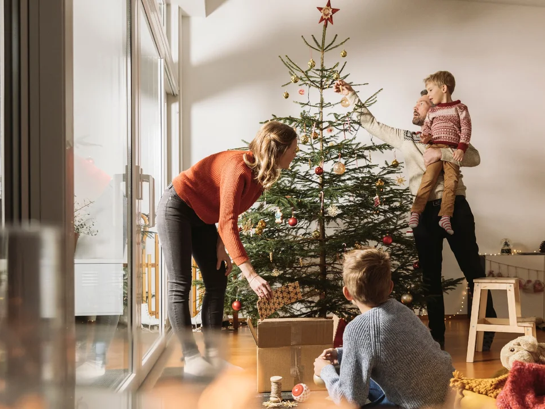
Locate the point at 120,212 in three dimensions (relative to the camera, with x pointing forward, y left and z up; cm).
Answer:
(185, 55, -3)

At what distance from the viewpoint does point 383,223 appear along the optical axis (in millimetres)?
2713

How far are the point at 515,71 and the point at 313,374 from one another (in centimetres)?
344

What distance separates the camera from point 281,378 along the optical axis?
6.53 ft

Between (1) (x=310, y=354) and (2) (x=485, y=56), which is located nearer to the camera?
(1) (x=310, y=354)

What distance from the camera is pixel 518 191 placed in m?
4.26

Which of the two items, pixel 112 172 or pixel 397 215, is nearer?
pixel 112 172

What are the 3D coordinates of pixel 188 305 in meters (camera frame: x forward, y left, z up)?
(1.84, 0.30, -0.36)

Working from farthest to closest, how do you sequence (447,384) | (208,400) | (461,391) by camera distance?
(461,391) → (447,384) → (208,400)

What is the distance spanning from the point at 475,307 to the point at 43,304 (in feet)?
9.38

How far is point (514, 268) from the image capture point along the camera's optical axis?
399 centimetres

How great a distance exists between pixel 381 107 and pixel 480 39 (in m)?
1.06

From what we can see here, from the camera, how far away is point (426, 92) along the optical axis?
141 inches

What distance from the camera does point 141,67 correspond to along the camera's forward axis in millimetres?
2388

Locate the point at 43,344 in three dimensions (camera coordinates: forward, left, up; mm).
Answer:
(290, 127, -78)

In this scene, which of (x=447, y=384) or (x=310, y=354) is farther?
(x=310, y=354)

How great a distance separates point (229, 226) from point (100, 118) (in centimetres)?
52

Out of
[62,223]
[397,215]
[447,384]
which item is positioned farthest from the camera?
[397,215]

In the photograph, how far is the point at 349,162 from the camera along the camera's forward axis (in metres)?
2.92

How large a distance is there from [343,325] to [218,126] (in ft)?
7.12

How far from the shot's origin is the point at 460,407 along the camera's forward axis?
171 cm

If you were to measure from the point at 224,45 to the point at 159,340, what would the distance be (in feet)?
8.20

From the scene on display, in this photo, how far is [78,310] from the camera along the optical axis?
1240 mm
